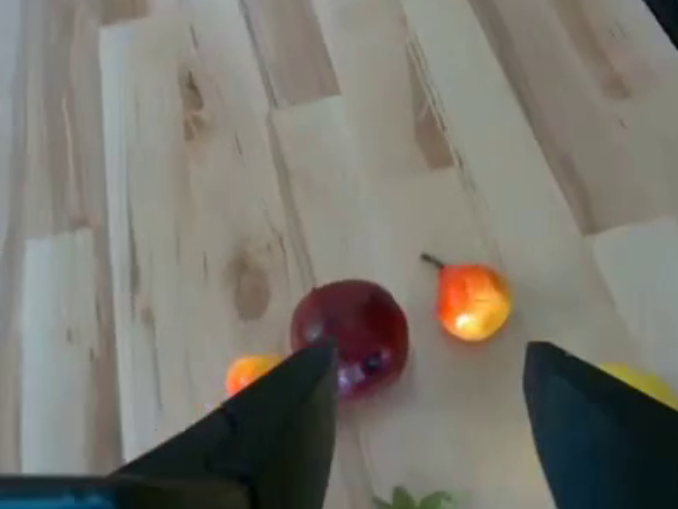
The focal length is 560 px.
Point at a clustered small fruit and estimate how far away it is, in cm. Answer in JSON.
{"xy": [350, 331], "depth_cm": 20.6}
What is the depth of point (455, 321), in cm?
22.8
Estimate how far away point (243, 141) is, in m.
0.301
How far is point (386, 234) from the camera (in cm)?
27.0
